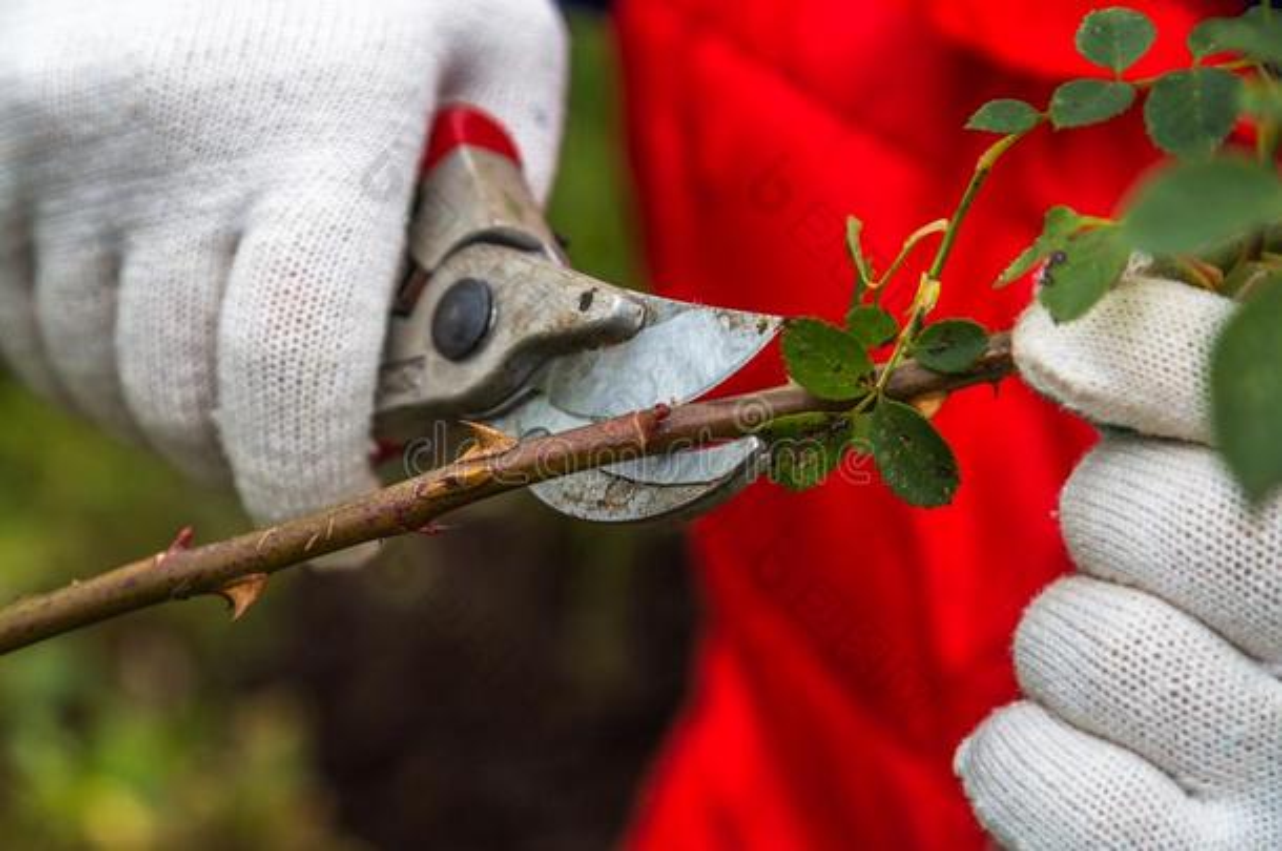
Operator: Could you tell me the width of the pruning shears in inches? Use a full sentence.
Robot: The real width of the pruning shears is roughly 2.4 inches.
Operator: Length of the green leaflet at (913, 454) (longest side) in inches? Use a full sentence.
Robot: Judging from the image, the green leaflet at (913, 454) is about 1.0 inches long.
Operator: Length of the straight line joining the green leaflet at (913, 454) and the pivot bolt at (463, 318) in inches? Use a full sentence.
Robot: The 3D distance between the green leaflet at (913, 454) and the pivot bolt at (463, 318) comes to 5.6 inches.
